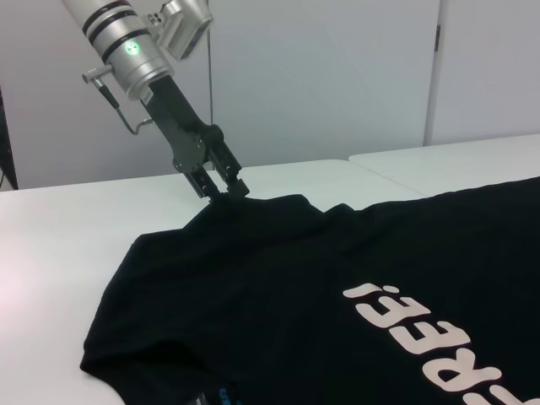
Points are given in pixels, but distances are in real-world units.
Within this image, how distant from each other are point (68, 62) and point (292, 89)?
1.196ft

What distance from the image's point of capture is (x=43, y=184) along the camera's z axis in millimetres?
876

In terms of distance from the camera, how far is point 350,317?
40.0 centimetres

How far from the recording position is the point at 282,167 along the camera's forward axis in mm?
835

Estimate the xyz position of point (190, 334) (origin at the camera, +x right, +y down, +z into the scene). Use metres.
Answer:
(-0.060, 0.093, 0.365)

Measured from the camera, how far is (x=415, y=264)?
0.491m

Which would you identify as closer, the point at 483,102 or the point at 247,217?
the point at 247,217

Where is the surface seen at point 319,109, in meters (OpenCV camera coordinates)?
(0.080, -0.170, 0.918)

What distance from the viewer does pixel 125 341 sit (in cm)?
36.7

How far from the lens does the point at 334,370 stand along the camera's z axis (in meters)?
0.338

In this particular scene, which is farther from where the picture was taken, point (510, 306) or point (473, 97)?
point (473, 97)

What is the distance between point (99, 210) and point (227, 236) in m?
0.205

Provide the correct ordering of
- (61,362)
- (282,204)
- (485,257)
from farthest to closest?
(282,204) > (485,257) > (61,362)

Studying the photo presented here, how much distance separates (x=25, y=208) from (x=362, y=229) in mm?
412

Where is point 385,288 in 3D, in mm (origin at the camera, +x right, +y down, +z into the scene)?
(96, 74, 446)

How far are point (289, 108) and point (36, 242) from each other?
50.3cm

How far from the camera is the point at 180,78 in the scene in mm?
859

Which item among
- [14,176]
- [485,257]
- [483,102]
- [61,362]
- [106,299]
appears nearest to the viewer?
[61,362]

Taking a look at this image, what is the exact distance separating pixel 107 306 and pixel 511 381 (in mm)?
297

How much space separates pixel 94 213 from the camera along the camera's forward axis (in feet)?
2.052

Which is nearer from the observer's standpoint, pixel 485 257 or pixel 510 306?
pixel 510 306

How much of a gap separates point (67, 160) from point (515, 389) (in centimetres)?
76.0

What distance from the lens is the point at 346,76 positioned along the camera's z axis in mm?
909
